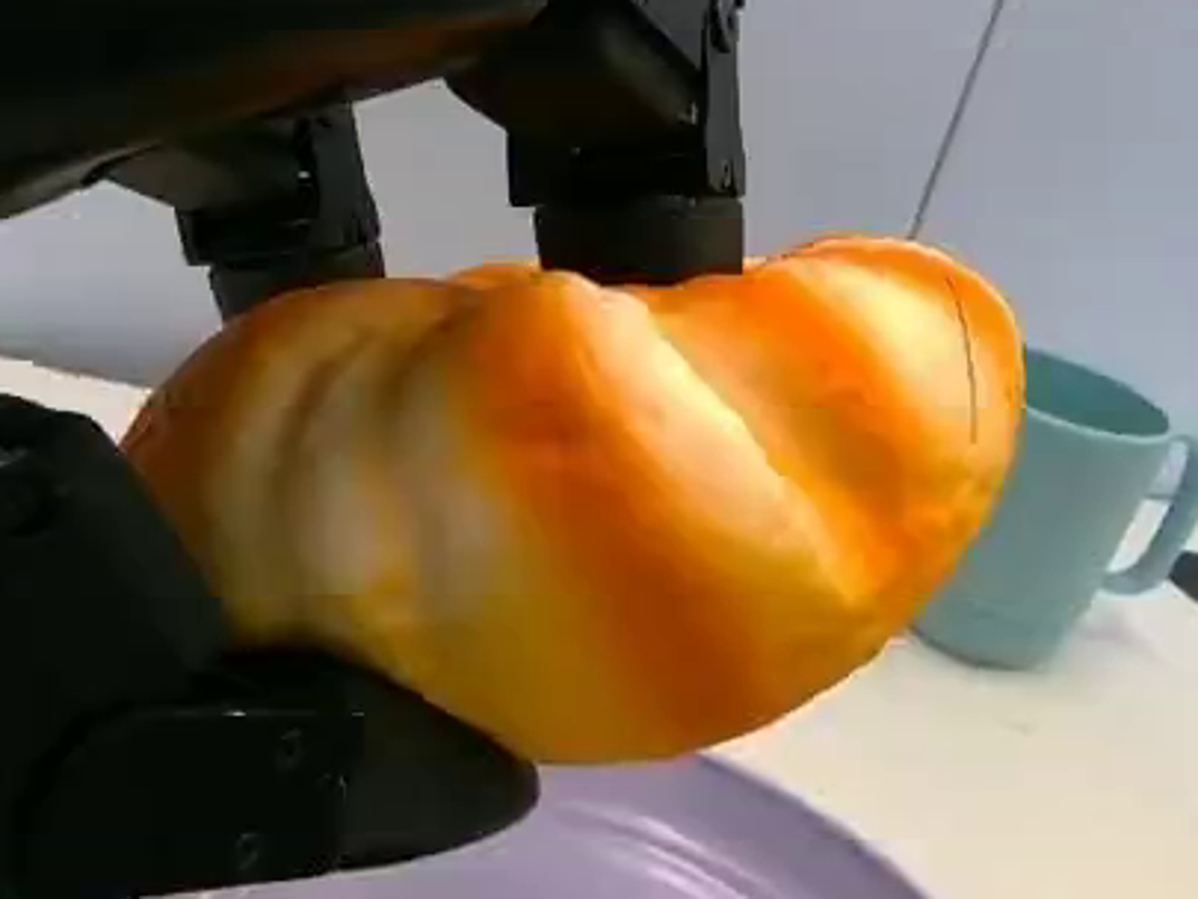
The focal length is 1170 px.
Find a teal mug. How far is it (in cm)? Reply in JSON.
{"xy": [1095, 439], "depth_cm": 36.0}
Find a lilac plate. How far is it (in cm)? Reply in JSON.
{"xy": [675, 891], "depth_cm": 26.7}
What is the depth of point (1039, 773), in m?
0.350
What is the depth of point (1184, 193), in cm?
49.8
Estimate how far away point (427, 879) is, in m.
0.253
